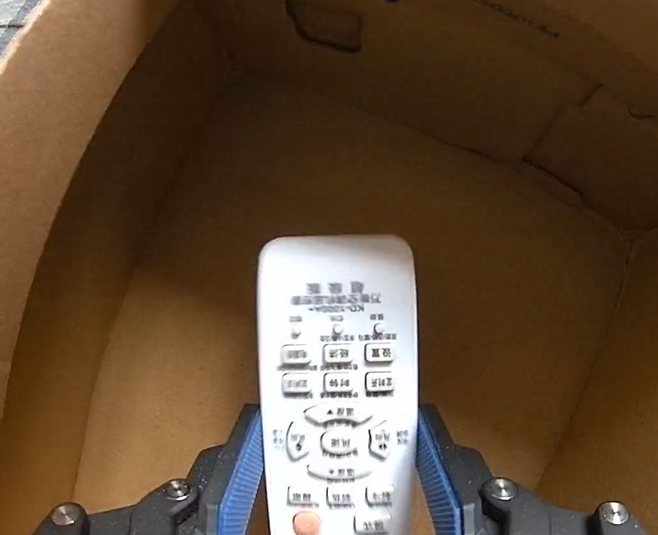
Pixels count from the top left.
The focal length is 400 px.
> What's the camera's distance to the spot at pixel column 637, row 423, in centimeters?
Roughly 10 centimeters
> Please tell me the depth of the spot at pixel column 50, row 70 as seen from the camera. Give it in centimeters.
Roughly 8 centimeters
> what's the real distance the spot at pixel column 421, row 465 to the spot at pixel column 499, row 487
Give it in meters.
Roughly 0.03 meters
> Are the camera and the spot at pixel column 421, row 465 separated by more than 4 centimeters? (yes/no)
Yes
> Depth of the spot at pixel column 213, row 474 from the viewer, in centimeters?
Roughly 8 centimeters
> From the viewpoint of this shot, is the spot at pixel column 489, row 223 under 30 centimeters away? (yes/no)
Yes
